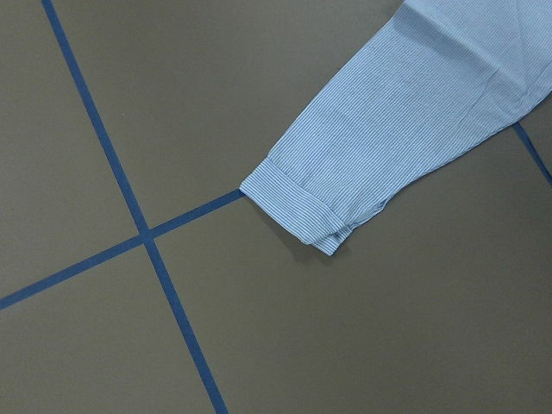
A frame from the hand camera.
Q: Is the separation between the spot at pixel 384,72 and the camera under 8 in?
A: No.
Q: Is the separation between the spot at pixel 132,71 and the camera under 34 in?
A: Yes.
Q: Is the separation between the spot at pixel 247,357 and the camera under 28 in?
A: Yes.
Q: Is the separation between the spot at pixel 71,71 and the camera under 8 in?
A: No.
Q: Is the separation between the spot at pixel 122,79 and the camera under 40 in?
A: Yes.
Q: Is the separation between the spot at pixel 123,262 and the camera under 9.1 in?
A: No.
